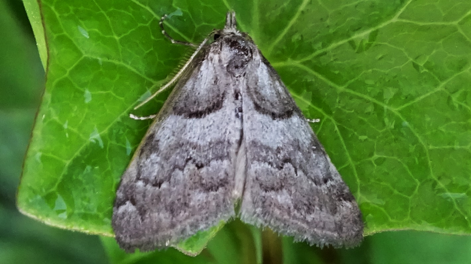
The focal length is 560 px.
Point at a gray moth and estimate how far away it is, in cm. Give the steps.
Position in the image: (232, 158)
Edges: (140, 143), (346, 184)
Apparent size = sqrt((346 - 140)^2 + (184 - 143)^2) = 210 px
True size: about 1.2 cm
Distance from the camera = focal length * true size / apparent size = 560 * 1.2 / 210 = 3.2 cm
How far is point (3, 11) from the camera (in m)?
0.035
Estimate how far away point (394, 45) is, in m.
0.032
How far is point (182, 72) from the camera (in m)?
0.032
